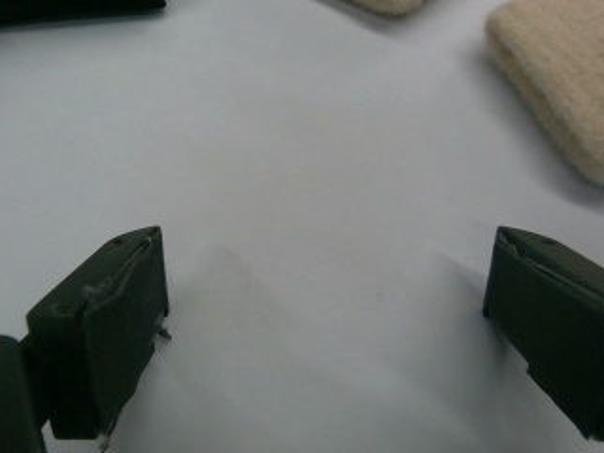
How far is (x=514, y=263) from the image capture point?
8.0 centimetres

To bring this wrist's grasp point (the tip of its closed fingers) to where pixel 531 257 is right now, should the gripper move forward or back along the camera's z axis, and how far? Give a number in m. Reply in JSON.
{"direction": "back", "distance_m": 0.035}

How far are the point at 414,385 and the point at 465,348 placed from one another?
1.6cm

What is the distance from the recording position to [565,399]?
0.069 meters

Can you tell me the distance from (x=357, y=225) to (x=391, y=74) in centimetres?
6.2

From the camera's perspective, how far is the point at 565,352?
0.068 metres

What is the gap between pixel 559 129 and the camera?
123mm

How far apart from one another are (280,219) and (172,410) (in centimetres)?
5.4

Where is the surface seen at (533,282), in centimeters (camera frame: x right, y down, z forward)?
(4.2, 1.0, 7.5)

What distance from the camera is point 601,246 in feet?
0.374

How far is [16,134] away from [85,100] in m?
0.024

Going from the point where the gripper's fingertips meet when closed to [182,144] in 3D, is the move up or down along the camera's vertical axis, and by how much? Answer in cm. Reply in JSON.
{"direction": "up", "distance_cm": 3.2}

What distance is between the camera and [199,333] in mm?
100

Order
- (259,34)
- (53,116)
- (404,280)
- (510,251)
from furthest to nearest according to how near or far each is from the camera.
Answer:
(259,34) → (53,116) → (404,280) → (510,251)

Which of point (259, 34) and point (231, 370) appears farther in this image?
point (259, 34)

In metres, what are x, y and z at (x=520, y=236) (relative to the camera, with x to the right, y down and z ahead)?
(0.044, 0.002, 0.084)

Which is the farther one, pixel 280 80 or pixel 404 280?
pixel 280 80

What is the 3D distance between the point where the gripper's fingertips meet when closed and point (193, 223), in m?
0.037

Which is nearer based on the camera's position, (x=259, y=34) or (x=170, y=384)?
(x=170, y=384)

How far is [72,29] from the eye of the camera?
153 millimetres

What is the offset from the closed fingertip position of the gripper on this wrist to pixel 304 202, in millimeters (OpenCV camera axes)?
(-5, -13, 5)

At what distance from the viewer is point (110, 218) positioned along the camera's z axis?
11.4 cm

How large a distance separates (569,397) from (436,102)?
0.099 metres

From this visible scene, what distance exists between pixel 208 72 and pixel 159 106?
0.072ft

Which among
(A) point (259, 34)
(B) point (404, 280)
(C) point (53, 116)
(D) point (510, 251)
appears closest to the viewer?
(D) point (510, 251)

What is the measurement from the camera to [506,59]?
0.442 feet

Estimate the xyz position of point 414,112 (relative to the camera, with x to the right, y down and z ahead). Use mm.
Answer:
(37, -38, 136)
